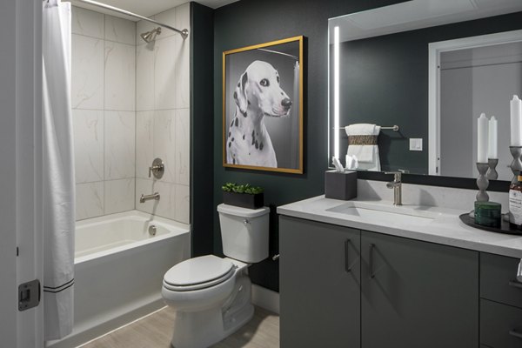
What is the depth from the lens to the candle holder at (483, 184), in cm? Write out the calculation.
Opposite edges: (482, 162), (482, 201)
Physical size parallel to the image plane ~ 18.2 cm
Apparent size = 201 - 162 = 39 px
Focal length ~ 350 px
Depth = focal length * physical size / apparent size = 350 * 18.2 / 39 = 163.3 cm
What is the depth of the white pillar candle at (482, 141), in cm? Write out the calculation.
Opposite edges: (483, 113), (482, 163)
Physical size parallel to the image plane ~ 24.0 cm
Apparent size = sqrt((483 - 482)**2 + (163 - 113)**2) = 50 px
Depth = focal length * physical size / apparent size = 350 * 24.0 / 50 = 168.0 cm
